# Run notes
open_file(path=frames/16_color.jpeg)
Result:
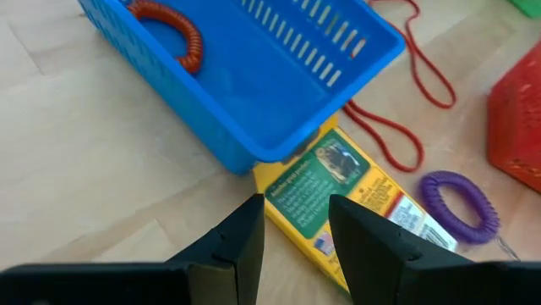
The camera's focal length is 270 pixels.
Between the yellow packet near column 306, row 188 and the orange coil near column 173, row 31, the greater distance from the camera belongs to the orange coil.
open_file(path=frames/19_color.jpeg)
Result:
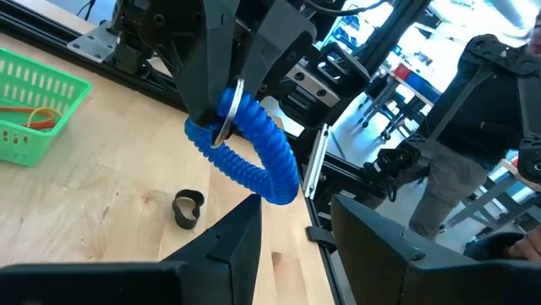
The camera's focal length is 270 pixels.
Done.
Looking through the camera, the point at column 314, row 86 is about 0.176 metres away.
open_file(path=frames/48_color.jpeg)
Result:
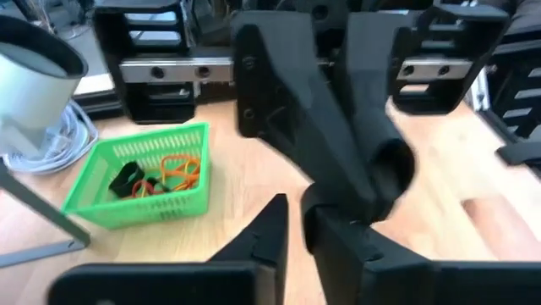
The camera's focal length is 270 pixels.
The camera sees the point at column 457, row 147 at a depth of 0.338 metres.
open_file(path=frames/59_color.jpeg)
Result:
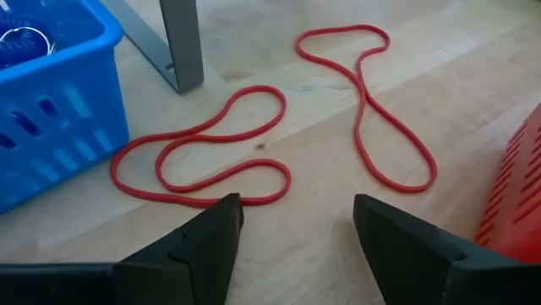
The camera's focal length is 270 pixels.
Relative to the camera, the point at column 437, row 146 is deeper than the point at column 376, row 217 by 0.054 metres.
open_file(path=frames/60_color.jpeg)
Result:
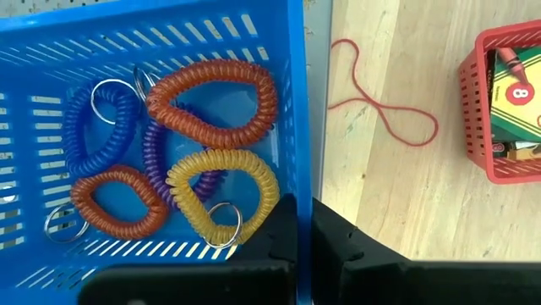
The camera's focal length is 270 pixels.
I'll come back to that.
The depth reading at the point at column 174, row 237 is 0.205 metres.
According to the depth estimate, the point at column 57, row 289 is 0.162 metres from the camera.
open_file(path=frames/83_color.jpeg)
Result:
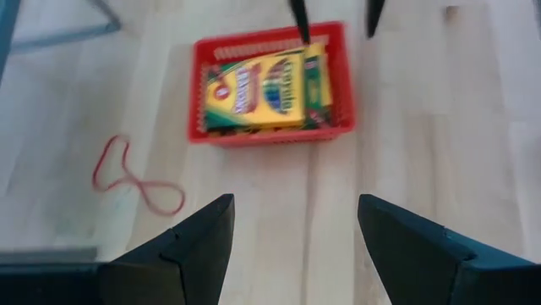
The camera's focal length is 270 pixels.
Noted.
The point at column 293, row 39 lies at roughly 0.271 metres from the camera.
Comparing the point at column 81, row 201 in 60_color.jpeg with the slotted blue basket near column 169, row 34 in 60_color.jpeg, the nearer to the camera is the slotted blue basket near column 169, row 34 in 60_color.jpeg.
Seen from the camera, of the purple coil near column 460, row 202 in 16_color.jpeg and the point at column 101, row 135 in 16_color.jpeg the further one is the purple coil near column 460, row 202 in 16_color.jpeg.
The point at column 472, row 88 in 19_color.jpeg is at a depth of 0.566 metres.
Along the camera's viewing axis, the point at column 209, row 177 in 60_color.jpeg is 0.187 metres out.
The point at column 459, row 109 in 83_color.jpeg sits 0.269 metres from the camera.
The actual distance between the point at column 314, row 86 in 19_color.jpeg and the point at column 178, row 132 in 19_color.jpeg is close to 0.322 metres.
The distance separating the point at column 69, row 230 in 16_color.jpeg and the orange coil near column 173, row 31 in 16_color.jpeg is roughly 0.125 metres.
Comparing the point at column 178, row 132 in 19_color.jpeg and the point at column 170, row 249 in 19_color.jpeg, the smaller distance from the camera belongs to the point at column 170, row 249 in 19_color.jpeg.
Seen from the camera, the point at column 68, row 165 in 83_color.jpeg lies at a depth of 0.335 metres.
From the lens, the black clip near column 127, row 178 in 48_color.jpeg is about 0.363 metres away.
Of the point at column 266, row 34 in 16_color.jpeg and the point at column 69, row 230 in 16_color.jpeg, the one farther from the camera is the point at column 266, row 34 in 16_color.jpeg.
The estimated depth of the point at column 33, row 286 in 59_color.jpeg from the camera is 0.035 metres.
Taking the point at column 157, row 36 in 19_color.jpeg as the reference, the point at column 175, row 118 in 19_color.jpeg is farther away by 0.333 metres.
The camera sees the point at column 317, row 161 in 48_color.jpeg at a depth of 0.093 metres.
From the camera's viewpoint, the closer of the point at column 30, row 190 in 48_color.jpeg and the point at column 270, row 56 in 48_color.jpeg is the point at column 270, row 56 in 48_color.jpeg.
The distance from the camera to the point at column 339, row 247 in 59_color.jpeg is 0.112 metres.
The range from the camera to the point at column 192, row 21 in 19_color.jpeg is 0.128 metres.
